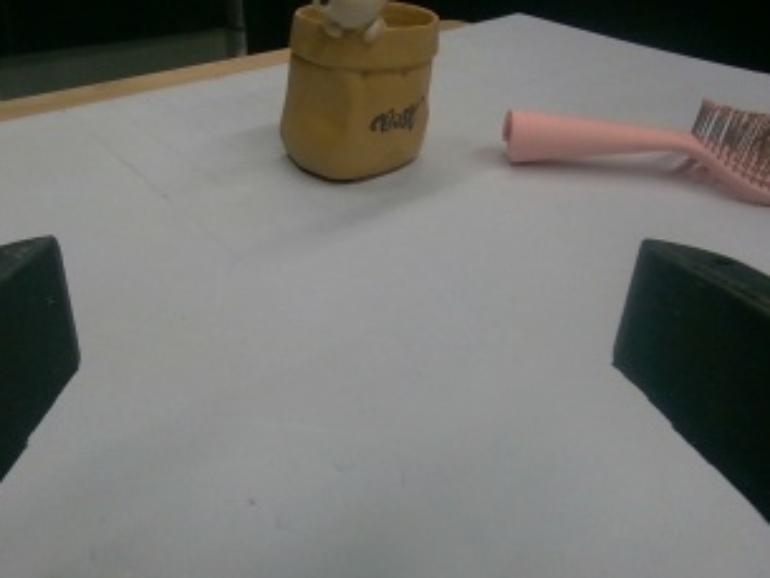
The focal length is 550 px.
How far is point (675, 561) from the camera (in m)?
0.14
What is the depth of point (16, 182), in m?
0.29
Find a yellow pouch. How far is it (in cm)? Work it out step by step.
Location: (357, 94)
Edge pixels: (288, 82), (428, 98)
Apparent size = √((428 - 288)² + (98 - 82)²) = 141 px
Physical size ≈ 7.6 cm
Distance from the camera = focal length × physical size / apparent size = 550 × 7.6 / 141 = 29.6 cm
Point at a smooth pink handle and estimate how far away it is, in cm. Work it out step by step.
Location: (544, 135)
Edge pixels: (503, 136), (690, 136)
Apparent size = 690 - 503 = 187 px
Physical size ≈ 10.2 cm
Distance from the camera = focal length × physical size / apparent size = 550 × 10.2 / 187 = 30.0 cm
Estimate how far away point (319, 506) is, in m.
0.15
